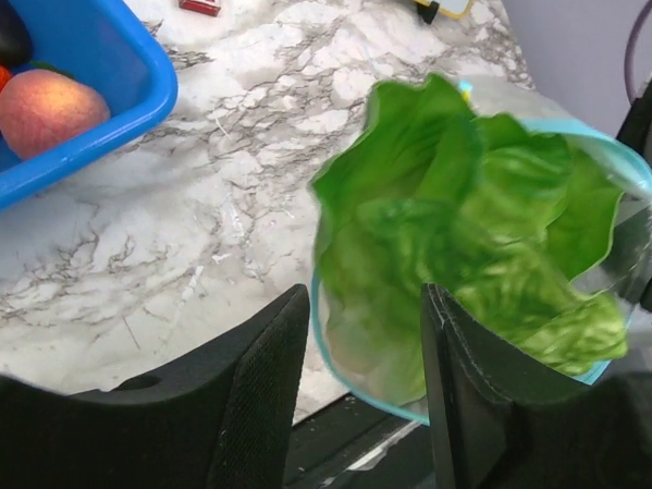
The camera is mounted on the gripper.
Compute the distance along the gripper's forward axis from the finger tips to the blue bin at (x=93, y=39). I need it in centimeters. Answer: About 25.0 centimeters.
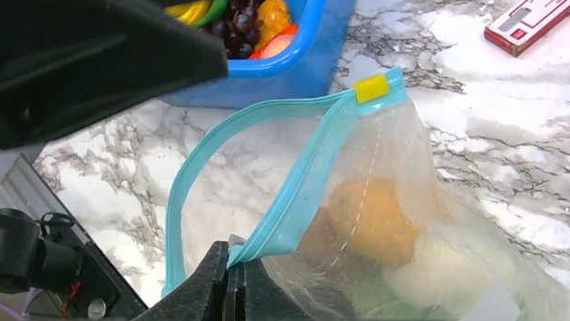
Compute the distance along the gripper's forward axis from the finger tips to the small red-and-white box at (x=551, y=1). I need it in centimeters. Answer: About 27.7 centimeters.
